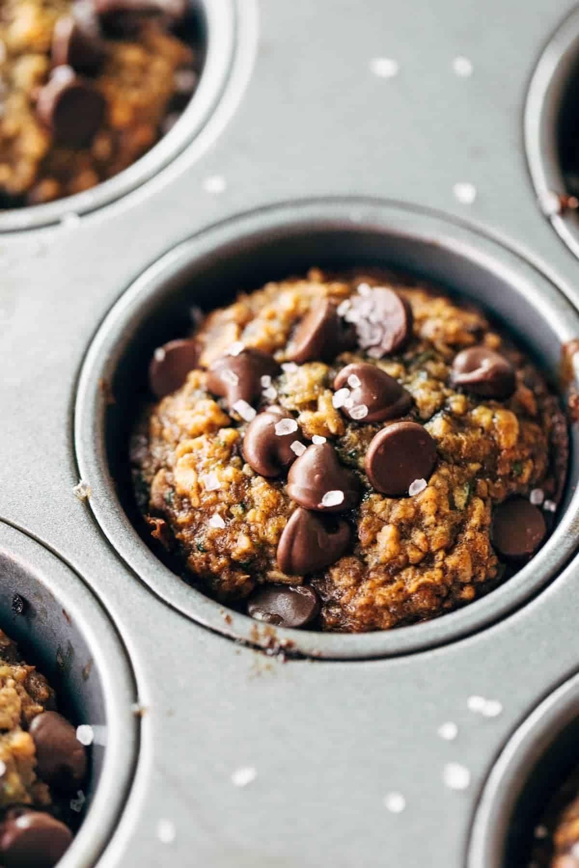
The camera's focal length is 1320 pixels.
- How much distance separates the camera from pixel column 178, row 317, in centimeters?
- 21.5cm
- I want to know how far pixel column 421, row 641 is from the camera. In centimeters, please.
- 17.7cm
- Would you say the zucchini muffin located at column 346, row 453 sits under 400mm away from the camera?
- yes
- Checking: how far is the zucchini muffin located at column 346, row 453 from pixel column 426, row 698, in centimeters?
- 3.7cm
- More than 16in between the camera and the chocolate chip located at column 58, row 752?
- no
